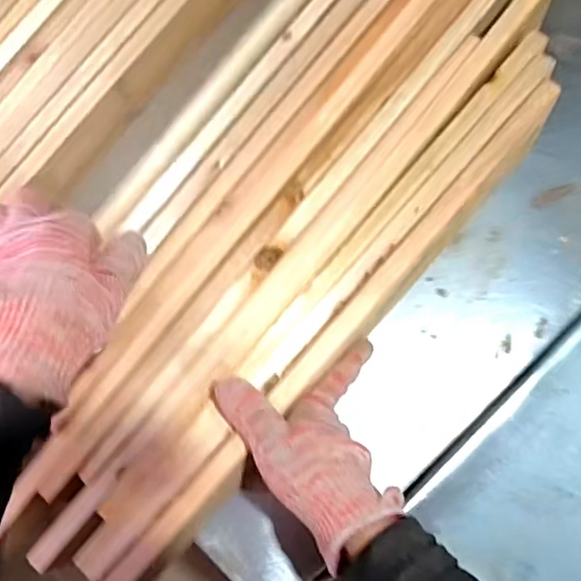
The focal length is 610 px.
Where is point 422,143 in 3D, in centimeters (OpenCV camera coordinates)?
(9.2, -10.0, 47.2)

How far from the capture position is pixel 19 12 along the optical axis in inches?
20.17

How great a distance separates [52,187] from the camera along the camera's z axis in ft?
1.58

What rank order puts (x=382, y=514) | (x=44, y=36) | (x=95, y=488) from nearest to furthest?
(x=382, y=514)
(x=95, y=488)
(x=44, y=36)

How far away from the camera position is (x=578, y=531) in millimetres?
462

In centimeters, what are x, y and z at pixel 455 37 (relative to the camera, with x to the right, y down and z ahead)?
(11.5, -17.5, 49.2)

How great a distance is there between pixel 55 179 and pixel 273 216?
174 mm

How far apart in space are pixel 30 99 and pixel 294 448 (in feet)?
1.12

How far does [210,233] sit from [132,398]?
13.4cm

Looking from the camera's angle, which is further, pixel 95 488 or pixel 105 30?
pixel 105 30

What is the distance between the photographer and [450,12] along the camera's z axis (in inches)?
19.58

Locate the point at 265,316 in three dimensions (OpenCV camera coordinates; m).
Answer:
(-0.019, 0.021, 0.441)

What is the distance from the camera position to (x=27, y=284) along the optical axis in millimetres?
323

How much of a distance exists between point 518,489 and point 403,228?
0.22m

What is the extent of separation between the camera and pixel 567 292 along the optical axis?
504 mm

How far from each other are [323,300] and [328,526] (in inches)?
6.23

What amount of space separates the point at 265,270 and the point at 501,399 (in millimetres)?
213

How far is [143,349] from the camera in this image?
1.431 feet

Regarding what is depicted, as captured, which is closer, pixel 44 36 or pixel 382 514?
pixel 382 514

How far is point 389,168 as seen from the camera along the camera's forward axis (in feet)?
1.53

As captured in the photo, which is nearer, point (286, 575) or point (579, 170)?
point (286, 575)

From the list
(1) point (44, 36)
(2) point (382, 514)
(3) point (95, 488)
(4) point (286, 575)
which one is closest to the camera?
(2) point (382, 514)

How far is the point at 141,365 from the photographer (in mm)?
436
